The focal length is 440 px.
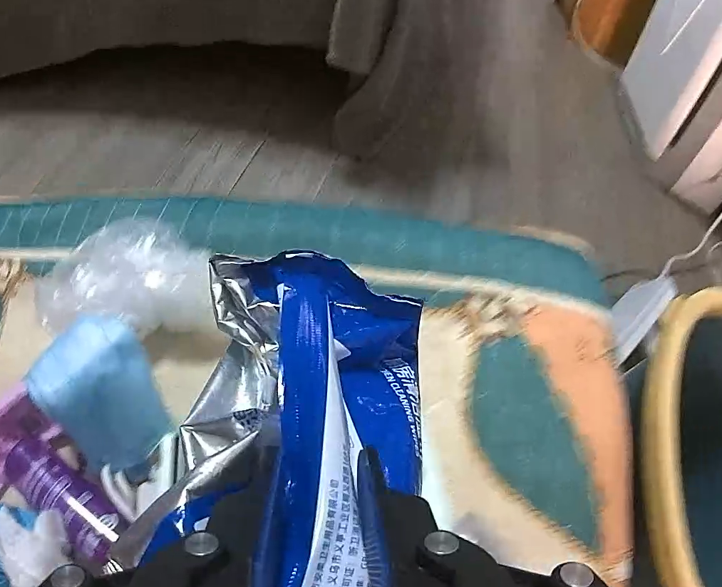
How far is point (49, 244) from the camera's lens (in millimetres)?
240

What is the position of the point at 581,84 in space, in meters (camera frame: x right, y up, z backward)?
(0.579, 0.562, -0.952)

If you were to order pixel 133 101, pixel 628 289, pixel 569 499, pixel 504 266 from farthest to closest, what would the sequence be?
1. pixel 133 101
2. pixel 628 289
3. pixel 504 266
4. pixel 569 499

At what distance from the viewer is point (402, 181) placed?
2.094 feet

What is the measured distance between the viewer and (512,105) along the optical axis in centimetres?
81.3

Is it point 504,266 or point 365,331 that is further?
point 504,266

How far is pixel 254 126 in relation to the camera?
2.212 feet

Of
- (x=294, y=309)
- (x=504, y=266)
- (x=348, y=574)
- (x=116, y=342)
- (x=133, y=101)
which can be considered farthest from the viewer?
(x=133, y=101)

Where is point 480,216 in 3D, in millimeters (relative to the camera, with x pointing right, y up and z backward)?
(175, 115, -622)

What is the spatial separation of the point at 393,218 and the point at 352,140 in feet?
1.37

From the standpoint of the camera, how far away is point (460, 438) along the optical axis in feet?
0.69

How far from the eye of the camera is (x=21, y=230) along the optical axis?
0.799ft

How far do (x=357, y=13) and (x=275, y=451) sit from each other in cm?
54.1

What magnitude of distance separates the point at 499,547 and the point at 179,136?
708mm

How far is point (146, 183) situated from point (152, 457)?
530 mm

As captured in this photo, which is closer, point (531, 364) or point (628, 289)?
point (531, 364)

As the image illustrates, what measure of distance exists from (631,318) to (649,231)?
30.4cm

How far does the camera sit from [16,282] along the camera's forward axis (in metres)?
0.23

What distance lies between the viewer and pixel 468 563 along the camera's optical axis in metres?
0.07

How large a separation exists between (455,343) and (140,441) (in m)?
0.17

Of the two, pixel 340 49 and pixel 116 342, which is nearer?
pixel 116 342

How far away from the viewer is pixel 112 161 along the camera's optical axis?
612mm

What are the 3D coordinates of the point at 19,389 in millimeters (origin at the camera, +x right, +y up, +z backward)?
(-176, -43, -172)
